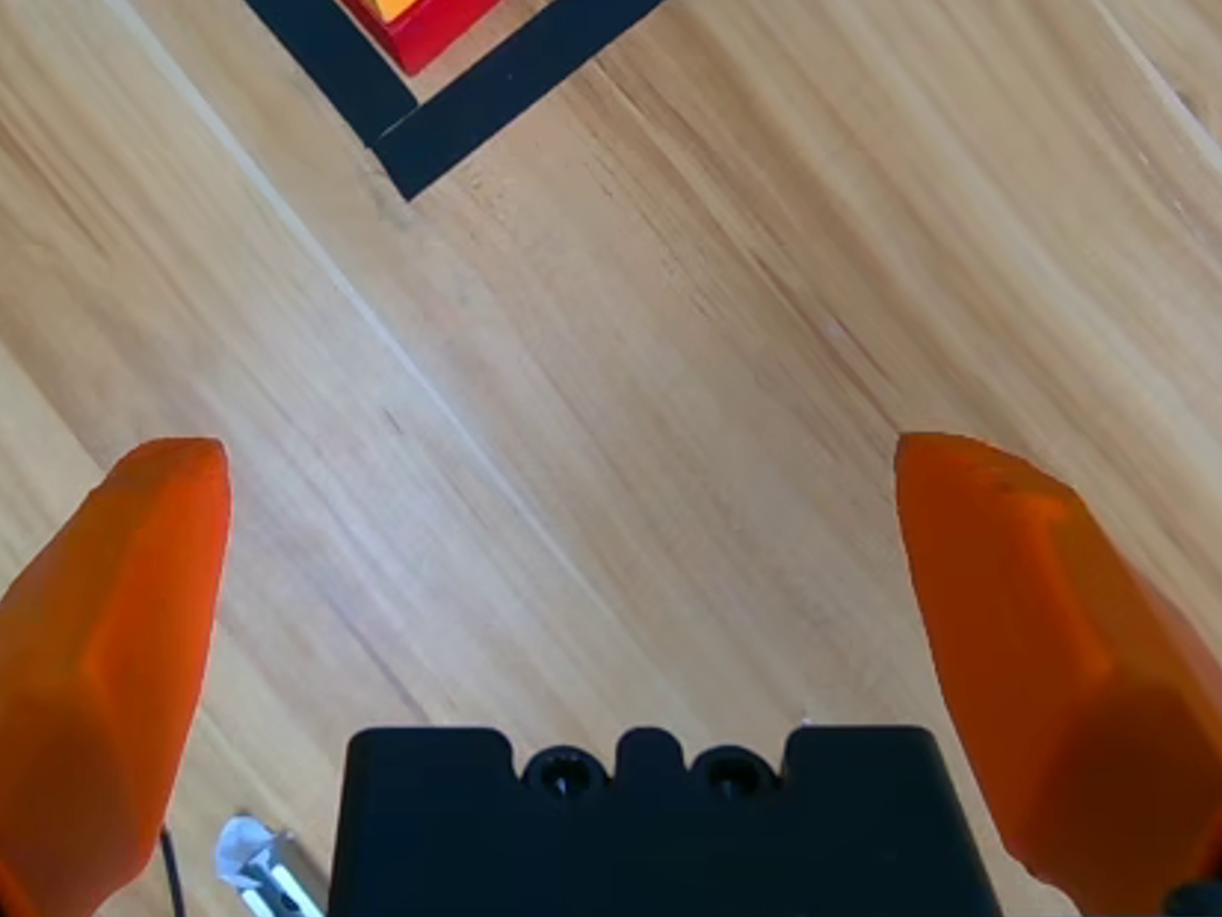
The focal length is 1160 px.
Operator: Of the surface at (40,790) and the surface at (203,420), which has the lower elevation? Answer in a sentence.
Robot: The one that's lower is the surface at (203,420).
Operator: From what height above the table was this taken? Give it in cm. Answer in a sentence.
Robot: The camera is 33.4 centimetres above the table.
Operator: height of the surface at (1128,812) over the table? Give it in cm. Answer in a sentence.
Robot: Measured up from the table, the surface at (1128,812) is at 23.1 centimetres.
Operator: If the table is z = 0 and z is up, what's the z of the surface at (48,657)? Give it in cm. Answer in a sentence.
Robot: The surface at (48,657) is 24.0 centimetres above the table.
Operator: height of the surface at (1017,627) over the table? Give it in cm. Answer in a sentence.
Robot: Relative to the table, the height of the surface at (1017,627) is 21.8 centimetres.
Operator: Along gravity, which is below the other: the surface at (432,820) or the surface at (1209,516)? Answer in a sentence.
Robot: Of the surface at (432,820) and the surface at (1209,516), the surface at (1209,516) is lower.
